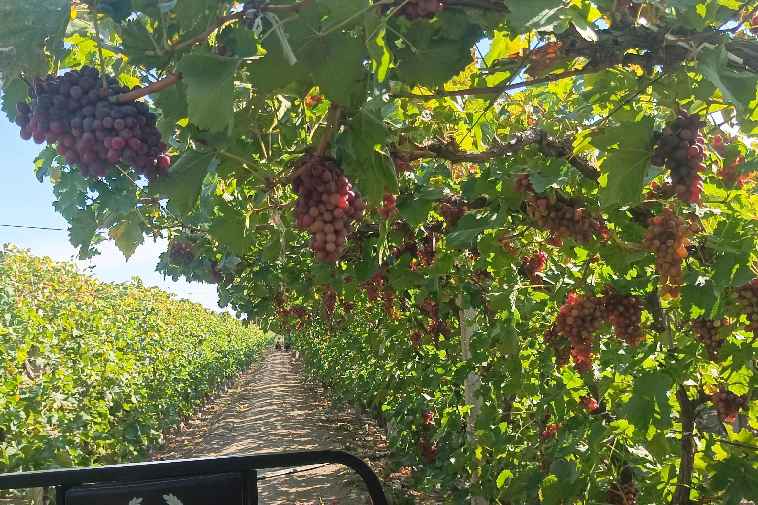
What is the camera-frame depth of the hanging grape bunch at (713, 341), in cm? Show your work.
Opposite edges: (711, 319), (711, 360)
True size across the line of sight ~ 16.7 cm
Size in the image = 360 - 319 = 41 px
Focal length ~ 660 px
Depth = focal length * true size / size in the image = 660 * 16.7 / 41 = 268.8 cm
